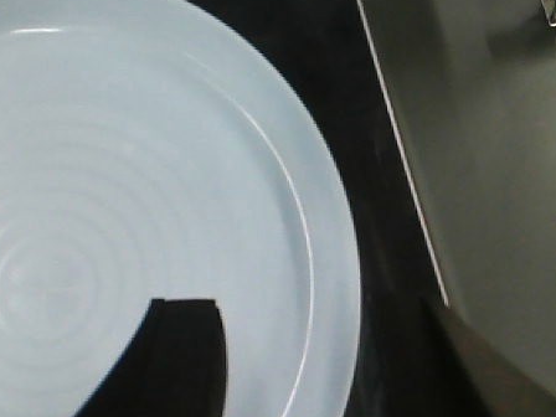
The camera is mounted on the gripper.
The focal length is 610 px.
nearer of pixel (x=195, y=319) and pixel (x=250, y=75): pixel (x=195, y=319)
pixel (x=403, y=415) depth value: 84 millimeters
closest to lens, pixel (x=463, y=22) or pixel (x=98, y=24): pixel (x=98, y=24)
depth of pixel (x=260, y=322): 179 millimeters
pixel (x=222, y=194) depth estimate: 185 millimeters
